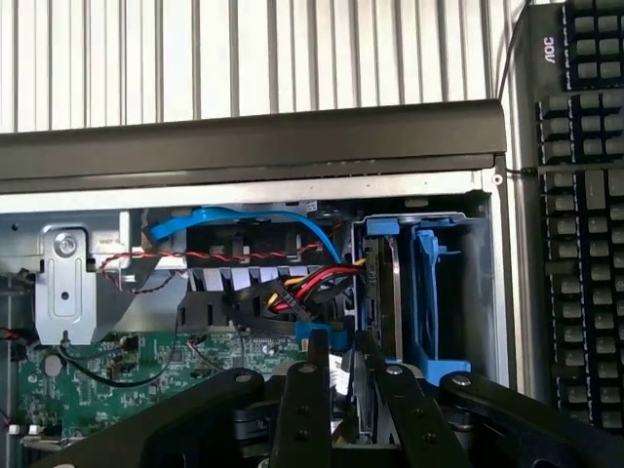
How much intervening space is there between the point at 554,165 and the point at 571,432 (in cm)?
30.4

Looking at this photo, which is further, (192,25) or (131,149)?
(192,25)

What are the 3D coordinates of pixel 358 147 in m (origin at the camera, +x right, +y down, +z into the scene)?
(0.023, -0.045, 0.190)

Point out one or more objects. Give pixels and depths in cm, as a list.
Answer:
- disk (387,300): 20.6 cm
- black keyboard (585,195): 30.7 cm

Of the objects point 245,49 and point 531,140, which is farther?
point 245,49

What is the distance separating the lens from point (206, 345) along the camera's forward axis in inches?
13.91

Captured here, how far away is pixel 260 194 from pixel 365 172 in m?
0.05

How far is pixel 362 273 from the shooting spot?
201 millimetres

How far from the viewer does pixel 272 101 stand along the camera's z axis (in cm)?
38.3

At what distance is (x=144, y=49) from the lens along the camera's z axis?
1.311 feet

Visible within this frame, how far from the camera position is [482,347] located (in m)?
0.21

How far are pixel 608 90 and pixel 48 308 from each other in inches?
18.84

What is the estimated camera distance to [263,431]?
0.327 ft

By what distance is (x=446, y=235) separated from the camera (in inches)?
9.38

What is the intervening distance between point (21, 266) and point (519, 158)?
0.42 m

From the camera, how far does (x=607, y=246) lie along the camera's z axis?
0.30 m

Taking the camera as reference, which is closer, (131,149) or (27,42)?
(131,149)

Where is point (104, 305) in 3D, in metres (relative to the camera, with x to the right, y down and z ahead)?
(-0.157, 0.051, 0.289)
